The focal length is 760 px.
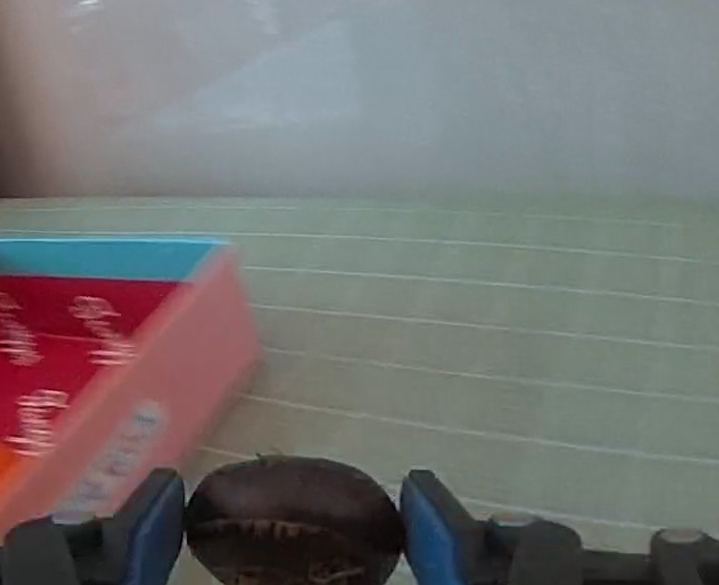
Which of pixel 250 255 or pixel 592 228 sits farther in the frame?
pixel 250 255

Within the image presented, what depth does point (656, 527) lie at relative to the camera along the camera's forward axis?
0.747ft

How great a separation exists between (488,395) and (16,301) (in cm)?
25.6

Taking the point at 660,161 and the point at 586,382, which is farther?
the point at 660,161

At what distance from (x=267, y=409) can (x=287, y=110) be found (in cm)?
27.3

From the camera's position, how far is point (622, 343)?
1.027 ft

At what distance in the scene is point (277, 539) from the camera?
0.111 m

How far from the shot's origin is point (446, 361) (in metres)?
0.324

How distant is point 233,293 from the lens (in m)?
0.325

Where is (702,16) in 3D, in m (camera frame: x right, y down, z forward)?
(0.193, -0.153, 0.380)

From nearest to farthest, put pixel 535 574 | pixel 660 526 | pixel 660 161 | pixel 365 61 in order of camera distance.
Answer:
pixel 535 574 → pixel 660 526 → pixel 660 161 → pixel 365 61

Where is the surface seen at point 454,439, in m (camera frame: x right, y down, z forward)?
(0.036, 0.054, 0.282)

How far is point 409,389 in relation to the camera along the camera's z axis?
31.2 centimetres

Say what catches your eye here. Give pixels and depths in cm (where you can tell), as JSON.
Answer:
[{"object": "box", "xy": [199, 347], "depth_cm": 30.0}, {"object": "green gridded table", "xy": [571, 347], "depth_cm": 31.7}, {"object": "dark brown fruit", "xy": [297, 549]}]

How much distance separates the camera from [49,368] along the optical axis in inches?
14.33

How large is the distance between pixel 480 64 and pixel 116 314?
0.259m

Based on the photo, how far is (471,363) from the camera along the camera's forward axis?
1.053ft

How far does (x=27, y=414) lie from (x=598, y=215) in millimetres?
313
